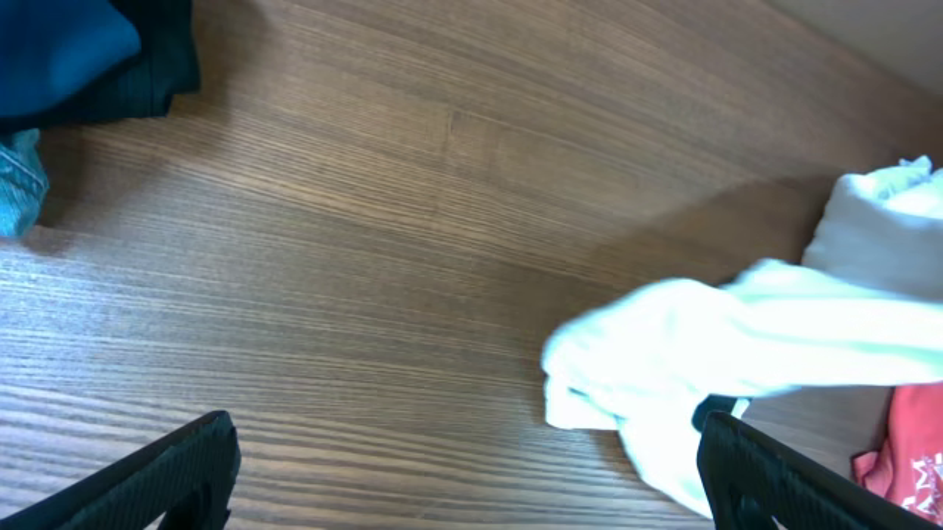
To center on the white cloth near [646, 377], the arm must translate right.
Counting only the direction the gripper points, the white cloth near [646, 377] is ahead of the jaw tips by 16 cm.
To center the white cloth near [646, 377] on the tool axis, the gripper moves 11 cm right and 12 cm down.
